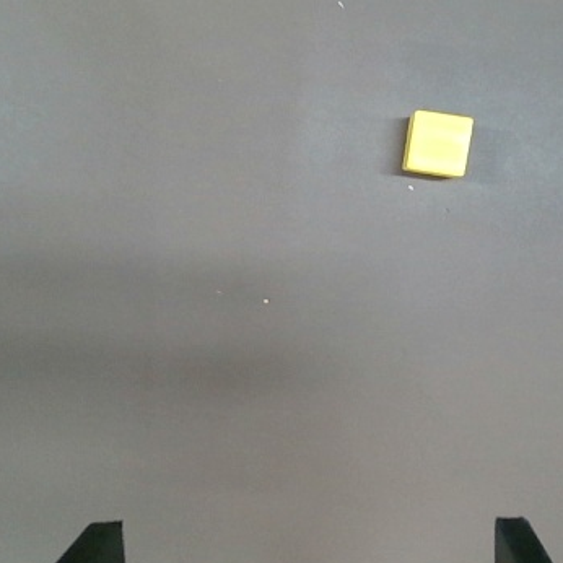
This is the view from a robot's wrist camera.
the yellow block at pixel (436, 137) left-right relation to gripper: Right.
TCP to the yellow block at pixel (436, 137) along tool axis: 0.387 m.
